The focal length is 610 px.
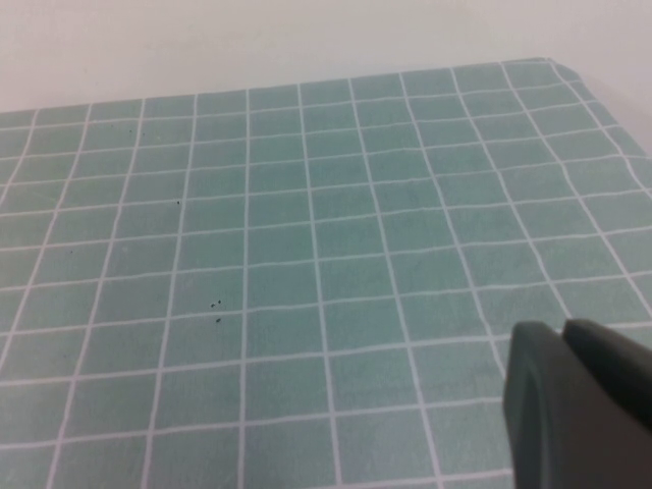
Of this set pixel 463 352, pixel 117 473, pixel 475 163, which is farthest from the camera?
pixel 475 163

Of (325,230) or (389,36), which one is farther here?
(389,36)

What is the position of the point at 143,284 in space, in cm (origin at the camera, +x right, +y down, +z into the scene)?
(-10.3, 2.0, 36.3)

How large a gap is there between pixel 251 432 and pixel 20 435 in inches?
4.12

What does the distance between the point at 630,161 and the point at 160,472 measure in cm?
38.2

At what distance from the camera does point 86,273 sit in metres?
0.374

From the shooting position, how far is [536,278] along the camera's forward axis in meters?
0.355

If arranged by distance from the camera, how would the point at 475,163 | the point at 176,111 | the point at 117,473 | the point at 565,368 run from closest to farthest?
the point at 565,368 → the point at 117,473 → the point at 475,163 → the point at 176,111

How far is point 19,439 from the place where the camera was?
279 mm

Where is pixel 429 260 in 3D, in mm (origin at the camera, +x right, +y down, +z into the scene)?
(67, 5, 369)

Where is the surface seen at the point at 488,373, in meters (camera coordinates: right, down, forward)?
(0.083, 0.059, 0.299)

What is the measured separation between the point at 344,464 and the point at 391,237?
16.3cm

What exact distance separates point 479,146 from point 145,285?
10.63 inches

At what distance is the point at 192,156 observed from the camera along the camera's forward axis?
18.79 inches

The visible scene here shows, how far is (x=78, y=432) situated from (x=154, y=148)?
0.267 m

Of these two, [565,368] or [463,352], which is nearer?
[565,368]

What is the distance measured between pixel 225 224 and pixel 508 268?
0.593 feet

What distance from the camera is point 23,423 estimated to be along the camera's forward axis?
286 millimetres

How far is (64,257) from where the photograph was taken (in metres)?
0.387

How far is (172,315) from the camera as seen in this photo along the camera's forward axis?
341 millimetres

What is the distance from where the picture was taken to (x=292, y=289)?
1.161ft

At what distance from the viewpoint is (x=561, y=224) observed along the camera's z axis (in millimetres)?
394

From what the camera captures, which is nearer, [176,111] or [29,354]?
[29,354]
